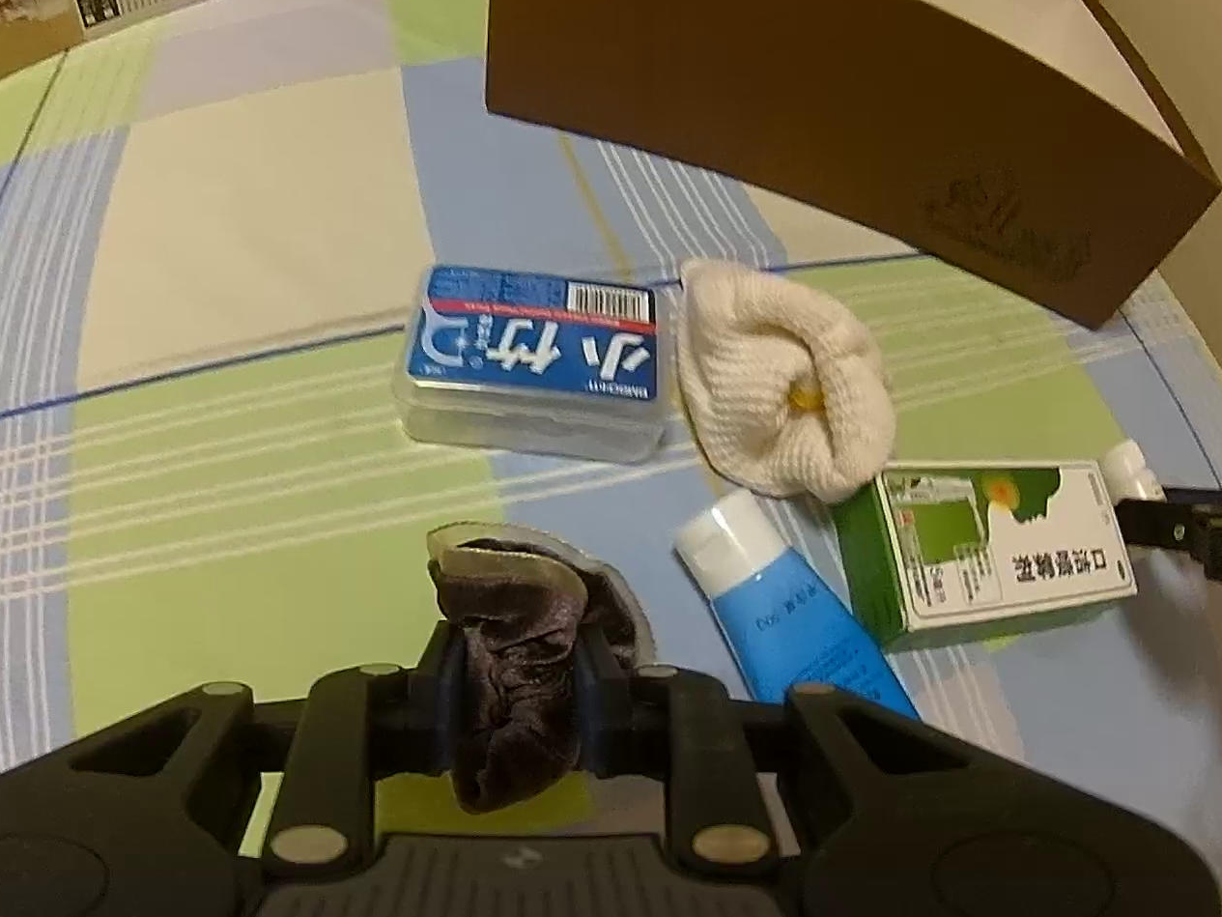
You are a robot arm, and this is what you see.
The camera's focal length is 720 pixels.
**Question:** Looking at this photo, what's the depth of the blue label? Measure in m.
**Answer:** approx. 0.214 metres

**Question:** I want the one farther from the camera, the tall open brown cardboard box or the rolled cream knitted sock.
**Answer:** the tall open brown cardboard box

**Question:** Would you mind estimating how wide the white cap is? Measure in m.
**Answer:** approx. 0.027 metres

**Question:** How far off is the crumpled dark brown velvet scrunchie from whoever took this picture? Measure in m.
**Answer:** approx. 0.139 metres

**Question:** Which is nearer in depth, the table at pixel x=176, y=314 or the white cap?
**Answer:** the white cap

